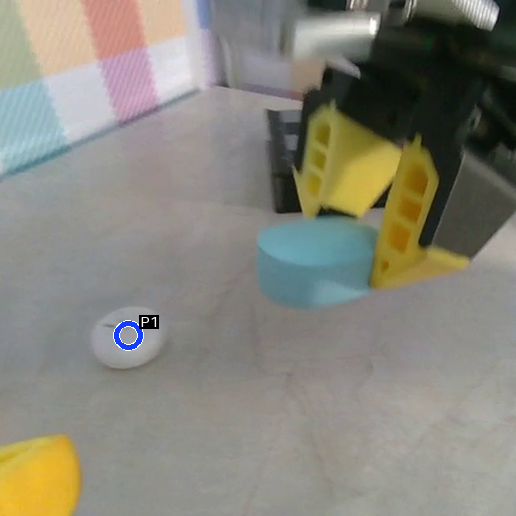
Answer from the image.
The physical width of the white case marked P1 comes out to 48 millimeters.
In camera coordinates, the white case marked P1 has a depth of 306 millimeters.
